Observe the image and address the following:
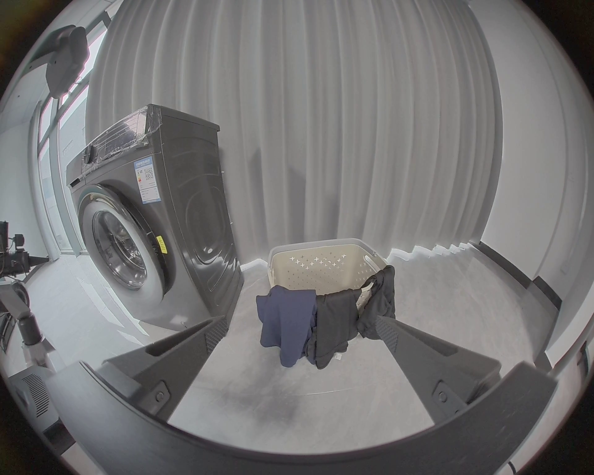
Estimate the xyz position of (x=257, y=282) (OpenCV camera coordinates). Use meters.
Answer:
(-0.240, 0.268, 0.936)

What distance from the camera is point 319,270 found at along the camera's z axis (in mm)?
687

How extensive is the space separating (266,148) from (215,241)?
518 mm

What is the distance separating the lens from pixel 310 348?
0.426 metres

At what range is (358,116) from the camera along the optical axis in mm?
694

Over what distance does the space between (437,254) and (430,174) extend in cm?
70.3

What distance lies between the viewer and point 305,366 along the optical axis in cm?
50.4

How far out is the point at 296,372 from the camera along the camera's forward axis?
1.583ft

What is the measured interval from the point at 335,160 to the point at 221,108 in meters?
0.653

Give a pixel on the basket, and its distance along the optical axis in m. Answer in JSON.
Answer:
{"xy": [325, 266], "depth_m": 0.685}

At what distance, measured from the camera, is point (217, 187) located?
61.0cm

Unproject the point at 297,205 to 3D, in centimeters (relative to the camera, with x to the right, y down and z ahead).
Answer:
(-0.1, -18.9, 93.3)

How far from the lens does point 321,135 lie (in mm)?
768

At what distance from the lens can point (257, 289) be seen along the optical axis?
88.4 cm

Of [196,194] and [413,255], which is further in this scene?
[413,255]

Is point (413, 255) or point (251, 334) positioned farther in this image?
point (413, 255)

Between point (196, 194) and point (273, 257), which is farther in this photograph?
point (273, 257)

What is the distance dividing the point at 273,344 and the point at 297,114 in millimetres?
1024
